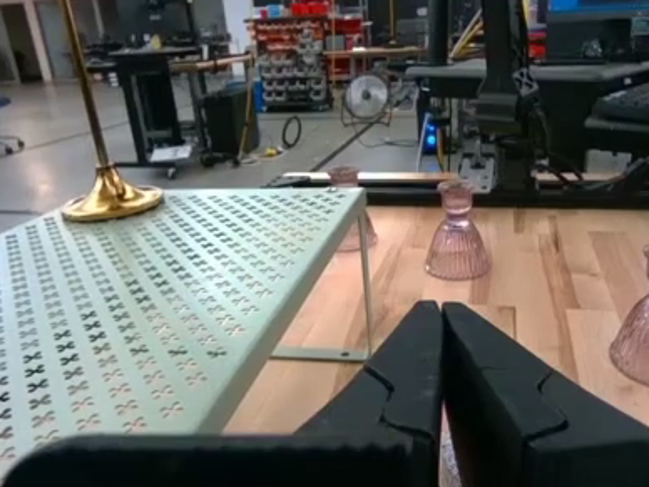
Q1. Which one is closer to the lens, the surface at (32, 54) or the surface at (119, 144), in this image?
[A] the surface at (119, 144)
[B] the surface at (32, 54)
A1. A

Q2. What's the length of the vector from the surface at (61, 87) to the surface at (17, 39)? A rough figure will do.
A2. 0.5 m

Q3. How far does the surface at (7, 61) sit from the surface at (9, 358)?
[A] 5.6 m
[B] 18.8 m
[C] 10.3 m
[D] 34.4 m
A3. A

Q4. Which has more distance from the camera: the surface at (9, 358) or the surface at (17, 39)?
[A] the surface at (9, 358)
[B] the surface at (17, 39)
A4. B

Q5. Depth of the surface at (213, 305) from the viewer?
[A] 0.6 m
[B] 0.1 m
[C] 0.4 m
[D] 0.2 m
A5. D

Q6. From where this photo was taken, how far away is the surface at (61, 87)?
[A] 5.2 m
[B] 3.2 m
A6. A

